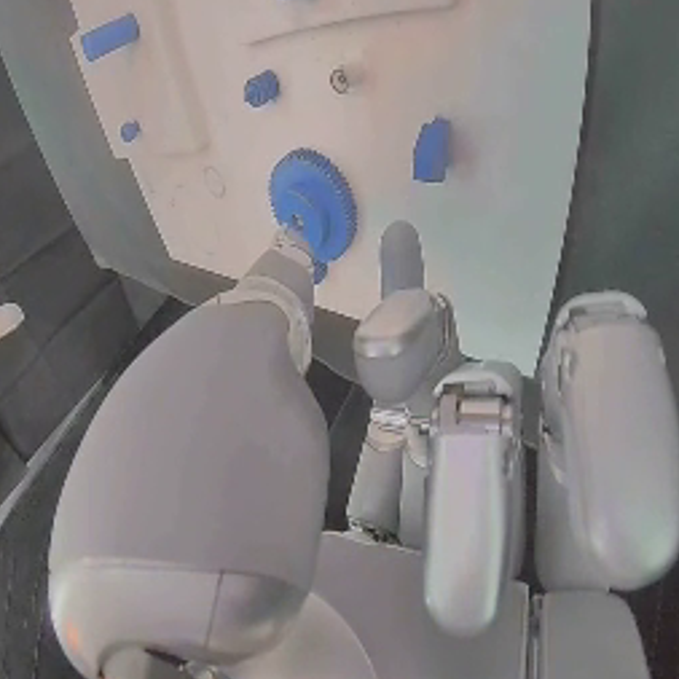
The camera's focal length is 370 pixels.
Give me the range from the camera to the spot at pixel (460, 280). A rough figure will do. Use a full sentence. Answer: From the lens, the spot at pixel (460, 280) is about 19 centimeters away.
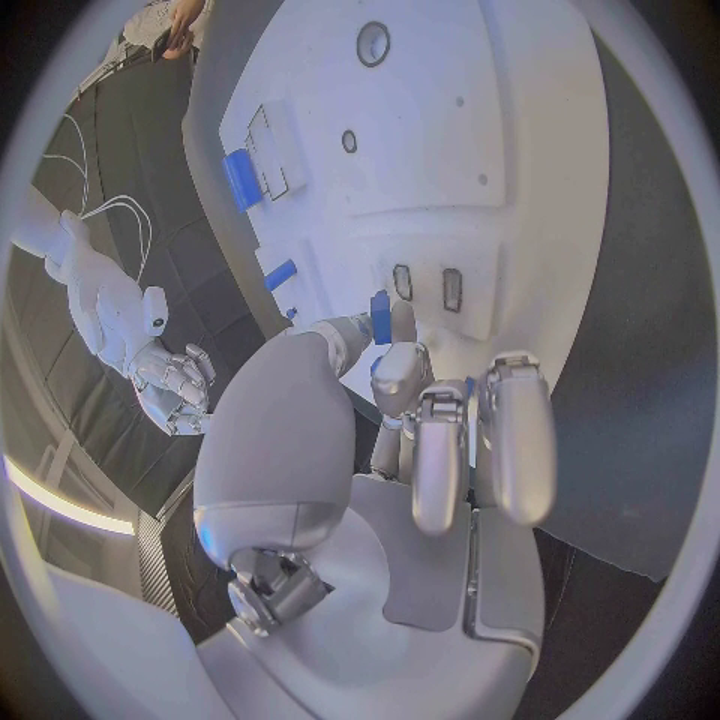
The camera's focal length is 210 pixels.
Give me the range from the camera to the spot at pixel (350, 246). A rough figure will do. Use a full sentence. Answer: From the lens, the spot at pixel (350, 246) is about 16 centimeters away.
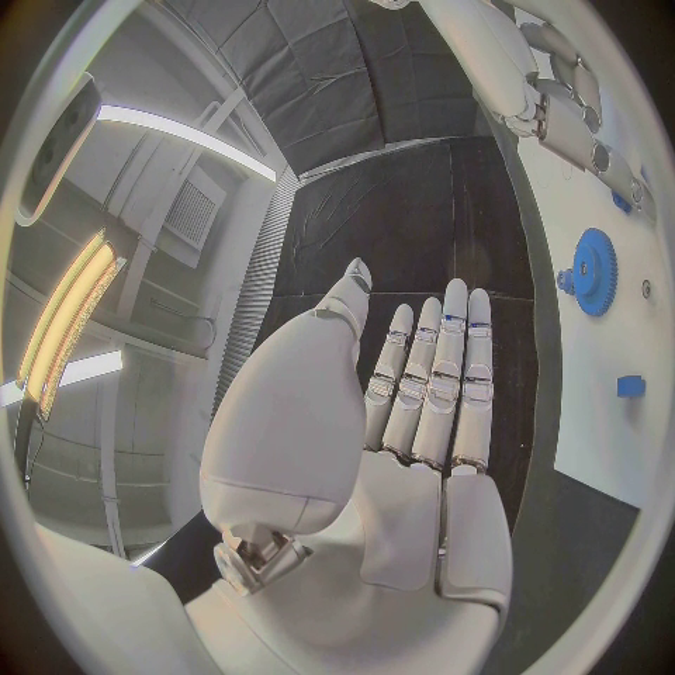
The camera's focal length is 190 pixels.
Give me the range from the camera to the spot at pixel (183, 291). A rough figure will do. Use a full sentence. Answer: From the lens, the spot at pixel (183, 291) is about 153 centimeters away.
